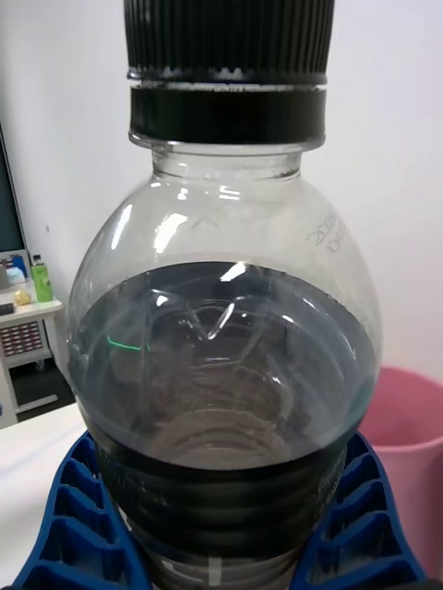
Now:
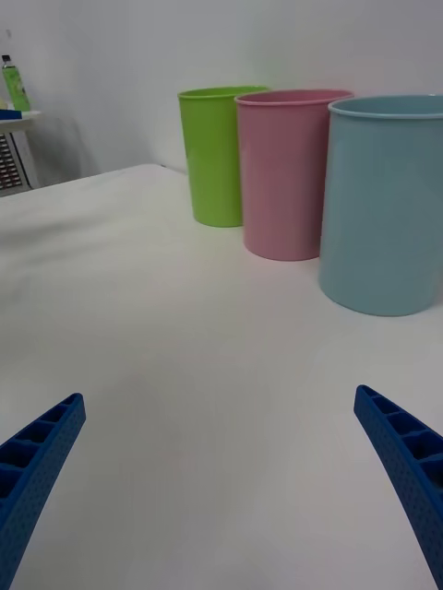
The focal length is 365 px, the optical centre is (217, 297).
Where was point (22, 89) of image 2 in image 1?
[47, 282]
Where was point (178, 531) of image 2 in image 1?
out of view
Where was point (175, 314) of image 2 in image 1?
out of view
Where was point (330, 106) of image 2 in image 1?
out of view
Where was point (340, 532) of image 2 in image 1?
out of view
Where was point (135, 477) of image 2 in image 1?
out of view
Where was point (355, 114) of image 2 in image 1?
out of view
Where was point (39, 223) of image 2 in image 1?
[20, 498]
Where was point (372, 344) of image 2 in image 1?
out of view
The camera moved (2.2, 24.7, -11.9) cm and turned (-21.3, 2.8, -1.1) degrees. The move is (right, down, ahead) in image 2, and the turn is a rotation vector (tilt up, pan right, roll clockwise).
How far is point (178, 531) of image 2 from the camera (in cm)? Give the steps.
Match in image 1: out of view, so can't triangulate
Estimated depth ≈ 25.1 cm
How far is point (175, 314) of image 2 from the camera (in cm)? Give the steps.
Match in image 1: out of view, so can't triangulate
Estimated depth ≈ 46.4 cm
